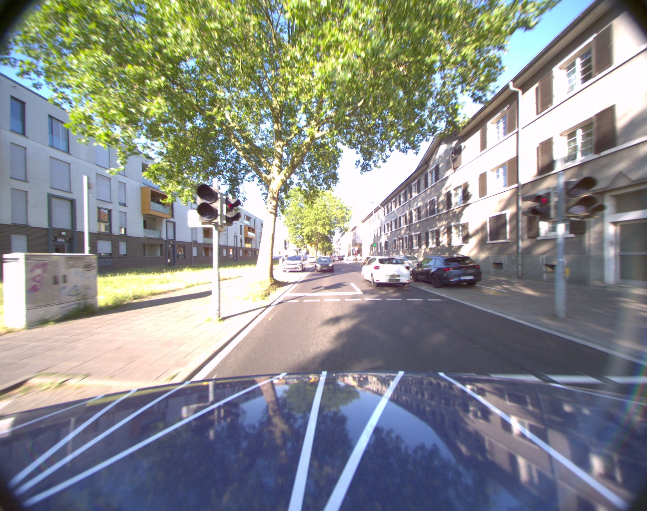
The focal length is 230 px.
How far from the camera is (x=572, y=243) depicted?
355 inches

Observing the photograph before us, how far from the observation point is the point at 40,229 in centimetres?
1577

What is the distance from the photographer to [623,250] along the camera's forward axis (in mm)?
7919

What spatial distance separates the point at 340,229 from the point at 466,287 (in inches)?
2020

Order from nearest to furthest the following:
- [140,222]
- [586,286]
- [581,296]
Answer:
1. [581,296]
2. [586,286]
3. [140,222]

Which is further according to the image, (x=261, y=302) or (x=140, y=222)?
(x=140, y=222)

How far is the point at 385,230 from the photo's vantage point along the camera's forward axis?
36867mm

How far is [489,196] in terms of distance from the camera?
13.5 meters

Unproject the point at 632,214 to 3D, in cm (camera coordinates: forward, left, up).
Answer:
(762, -1031, 145)

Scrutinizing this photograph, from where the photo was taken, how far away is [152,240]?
26.1 meters

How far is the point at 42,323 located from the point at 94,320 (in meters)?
0.90

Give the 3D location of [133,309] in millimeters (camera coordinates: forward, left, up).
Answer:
(6546, 5520, -1483)

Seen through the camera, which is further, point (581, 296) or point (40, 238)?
point (40, 238)

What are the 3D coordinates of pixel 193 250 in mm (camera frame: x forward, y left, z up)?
(34057, 19708, 1197)

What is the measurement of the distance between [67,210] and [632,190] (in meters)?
31.6

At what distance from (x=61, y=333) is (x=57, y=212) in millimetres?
19657

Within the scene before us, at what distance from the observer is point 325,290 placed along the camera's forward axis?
10.8 m

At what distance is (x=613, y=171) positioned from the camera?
7689 mm

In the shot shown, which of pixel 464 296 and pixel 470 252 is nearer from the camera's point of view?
pixel 464 296

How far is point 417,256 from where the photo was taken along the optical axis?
947 inches

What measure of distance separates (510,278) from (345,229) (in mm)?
44507

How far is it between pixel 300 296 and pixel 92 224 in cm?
2171

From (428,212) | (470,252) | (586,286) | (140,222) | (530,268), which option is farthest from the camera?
(140,222)
